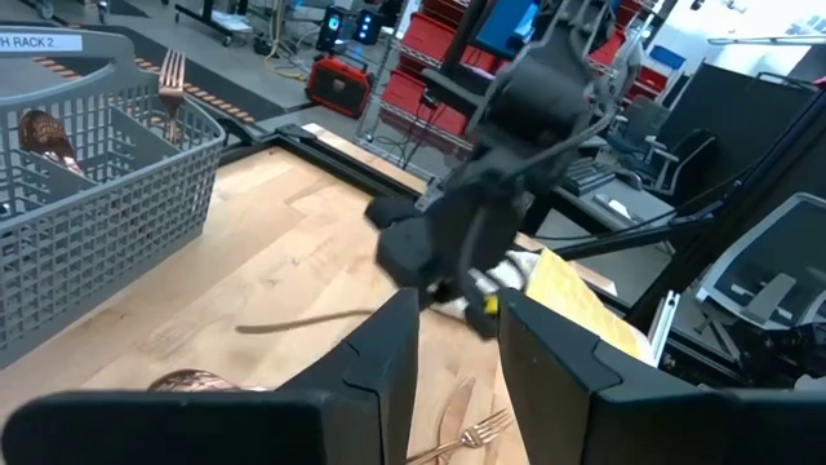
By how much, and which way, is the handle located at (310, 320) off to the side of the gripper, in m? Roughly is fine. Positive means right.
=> -0.13
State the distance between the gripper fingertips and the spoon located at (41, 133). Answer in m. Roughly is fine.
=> 0.40
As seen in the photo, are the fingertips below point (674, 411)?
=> no
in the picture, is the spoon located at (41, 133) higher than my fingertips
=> yes
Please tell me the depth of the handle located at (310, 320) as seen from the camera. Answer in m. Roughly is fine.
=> 0.47
